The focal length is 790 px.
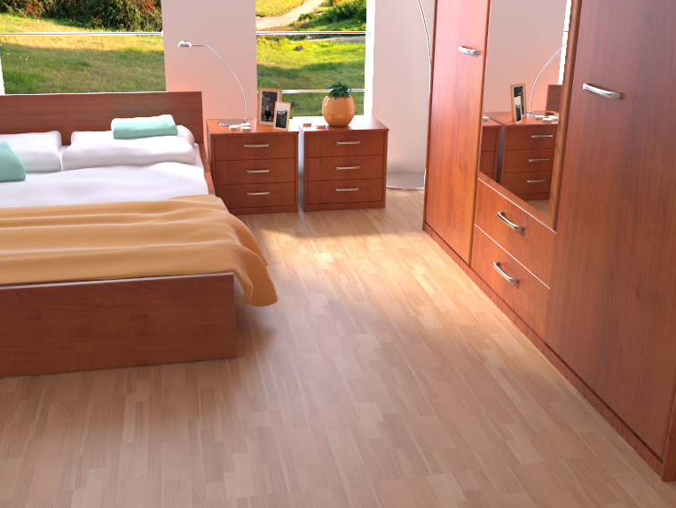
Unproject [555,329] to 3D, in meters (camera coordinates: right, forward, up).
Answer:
(0.70, 2.54, -0.24)

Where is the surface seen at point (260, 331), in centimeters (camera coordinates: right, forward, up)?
(-27, 277, -27)

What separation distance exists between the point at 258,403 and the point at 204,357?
326 mm

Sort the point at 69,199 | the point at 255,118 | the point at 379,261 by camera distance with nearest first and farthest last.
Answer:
the point at 69,199 → the point at 379,261 → the point at 255,118

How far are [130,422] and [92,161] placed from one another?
5.75 feet

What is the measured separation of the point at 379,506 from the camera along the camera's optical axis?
1.91m

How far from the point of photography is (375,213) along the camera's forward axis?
160 inches

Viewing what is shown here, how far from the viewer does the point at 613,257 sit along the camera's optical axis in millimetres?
2178

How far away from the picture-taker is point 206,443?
84.2 inches

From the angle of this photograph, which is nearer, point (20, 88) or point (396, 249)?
point (396, 249)

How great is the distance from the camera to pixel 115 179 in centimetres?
351

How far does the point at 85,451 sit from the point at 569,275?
1494 mm

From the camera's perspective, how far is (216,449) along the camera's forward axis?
211 centimetres

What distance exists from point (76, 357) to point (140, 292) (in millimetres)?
293

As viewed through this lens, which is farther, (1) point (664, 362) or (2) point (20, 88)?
(2) point (20, 88)

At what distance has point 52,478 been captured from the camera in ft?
6.52

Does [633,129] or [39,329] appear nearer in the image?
[633,129]

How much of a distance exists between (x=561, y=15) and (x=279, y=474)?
1.56 m

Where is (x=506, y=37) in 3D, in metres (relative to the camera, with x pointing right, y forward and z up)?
(0.59, 2.76, 0.76)

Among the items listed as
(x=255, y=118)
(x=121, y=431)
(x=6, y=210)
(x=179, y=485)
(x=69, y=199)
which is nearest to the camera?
(x=179, y=485)

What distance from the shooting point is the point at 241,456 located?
208cm

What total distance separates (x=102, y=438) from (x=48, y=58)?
15.5 ft

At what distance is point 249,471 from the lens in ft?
6.65
